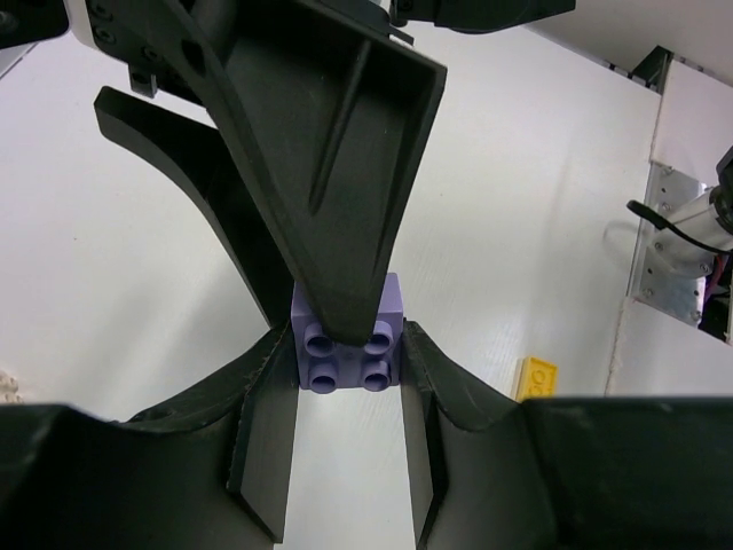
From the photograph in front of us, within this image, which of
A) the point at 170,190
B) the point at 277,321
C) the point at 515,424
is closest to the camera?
the point at 515,424

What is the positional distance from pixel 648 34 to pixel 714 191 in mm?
320

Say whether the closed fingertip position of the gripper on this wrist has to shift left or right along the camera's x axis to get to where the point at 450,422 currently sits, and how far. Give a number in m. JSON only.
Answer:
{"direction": "right", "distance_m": 0.018}

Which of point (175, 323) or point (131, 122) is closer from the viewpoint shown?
point (131, 122)

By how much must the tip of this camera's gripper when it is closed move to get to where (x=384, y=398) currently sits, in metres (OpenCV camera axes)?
(0.019, 0.095, 0.265)

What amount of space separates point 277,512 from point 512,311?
1.319 feet

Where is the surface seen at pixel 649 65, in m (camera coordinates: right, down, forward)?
(0.420, -0.315, 0.668)

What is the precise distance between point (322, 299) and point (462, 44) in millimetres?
583

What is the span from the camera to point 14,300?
1.258 ft

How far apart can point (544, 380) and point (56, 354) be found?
17.45 inches

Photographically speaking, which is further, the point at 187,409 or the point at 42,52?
the point at 42,52

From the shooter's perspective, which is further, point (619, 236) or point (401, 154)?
point (619, 236)

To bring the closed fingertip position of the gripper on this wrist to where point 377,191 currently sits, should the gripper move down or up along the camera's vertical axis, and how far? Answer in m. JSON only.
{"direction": "up", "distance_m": 0.042}

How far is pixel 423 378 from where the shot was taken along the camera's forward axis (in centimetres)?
9.4

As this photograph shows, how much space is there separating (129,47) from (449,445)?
15.8 cm

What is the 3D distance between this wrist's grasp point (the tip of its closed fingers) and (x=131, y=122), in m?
0.107

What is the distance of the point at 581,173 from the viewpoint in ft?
1.809

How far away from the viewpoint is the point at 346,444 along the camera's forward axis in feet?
1.296

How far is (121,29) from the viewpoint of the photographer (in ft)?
0.458

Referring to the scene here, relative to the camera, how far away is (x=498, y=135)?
0.547 meters

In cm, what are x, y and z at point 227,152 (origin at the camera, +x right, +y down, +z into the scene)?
(-5.3, -4.5, 16.5)

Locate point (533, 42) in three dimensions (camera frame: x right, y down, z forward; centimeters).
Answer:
(22.5, -32.2, 61.6)

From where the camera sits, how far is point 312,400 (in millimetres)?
402

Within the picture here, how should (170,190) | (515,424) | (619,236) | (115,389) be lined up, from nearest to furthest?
1. (515,424)
2. (115,389)
3. (170,190)
4. (619,236)

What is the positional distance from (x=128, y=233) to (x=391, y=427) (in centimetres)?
30.5

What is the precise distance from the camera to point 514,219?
0.509 meters

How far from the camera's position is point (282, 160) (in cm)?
11.7
